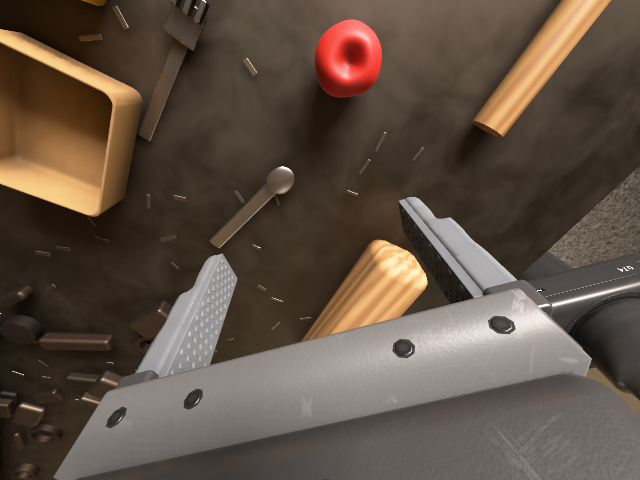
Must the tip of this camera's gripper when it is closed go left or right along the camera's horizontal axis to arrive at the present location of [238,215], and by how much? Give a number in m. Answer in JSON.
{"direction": "left", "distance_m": 0.097}

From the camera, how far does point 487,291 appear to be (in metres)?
0.078

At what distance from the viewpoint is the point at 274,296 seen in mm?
418

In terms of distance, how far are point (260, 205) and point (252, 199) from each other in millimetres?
12

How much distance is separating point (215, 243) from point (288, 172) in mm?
139

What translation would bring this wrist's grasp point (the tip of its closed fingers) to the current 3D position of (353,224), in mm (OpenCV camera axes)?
(49, -22, 208)

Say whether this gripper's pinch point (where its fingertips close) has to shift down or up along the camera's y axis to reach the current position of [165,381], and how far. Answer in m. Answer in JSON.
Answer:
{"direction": "down", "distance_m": 0.036}

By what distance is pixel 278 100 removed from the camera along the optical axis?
0.928ft

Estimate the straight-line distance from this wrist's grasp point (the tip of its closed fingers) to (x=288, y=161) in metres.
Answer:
0.188

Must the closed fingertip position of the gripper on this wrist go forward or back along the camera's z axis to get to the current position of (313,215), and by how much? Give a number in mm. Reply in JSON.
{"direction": "forward", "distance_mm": 198}

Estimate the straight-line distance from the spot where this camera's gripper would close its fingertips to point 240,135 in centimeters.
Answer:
20.2

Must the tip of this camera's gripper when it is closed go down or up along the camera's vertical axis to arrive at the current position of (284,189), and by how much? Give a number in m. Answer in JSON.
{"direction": "up", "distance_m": 0.060}

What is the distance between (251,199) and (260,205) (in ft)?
0.042

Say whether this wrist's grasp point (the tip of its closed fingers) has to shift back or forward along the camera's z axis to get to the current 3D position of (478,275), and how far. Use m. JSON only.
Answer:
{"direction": "back", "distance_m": 0.069}

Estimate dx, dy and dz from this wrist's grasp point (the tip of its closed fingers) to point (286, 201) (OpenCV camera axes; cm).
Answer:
(-3.8, -4.9, 18.6)

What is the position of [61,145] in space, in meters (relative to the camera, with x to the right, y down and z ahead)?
(-0.275, -0.101, 0.290)

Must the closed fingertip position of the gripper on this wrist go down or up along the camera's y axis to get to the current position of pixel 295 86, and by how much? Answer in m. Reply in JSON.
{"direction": "up", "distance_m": 0.158}

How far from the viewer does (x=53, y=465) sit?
0.645m

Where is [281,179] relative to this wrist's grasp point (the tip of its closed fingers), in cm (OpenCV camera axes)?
(-4.0, -7.0, 15.7)

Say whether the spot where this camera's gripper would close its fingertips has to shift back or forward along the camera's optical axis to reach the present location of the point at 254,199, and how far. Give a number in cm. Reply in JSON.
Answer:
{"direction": "forward", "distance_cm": 17.5}
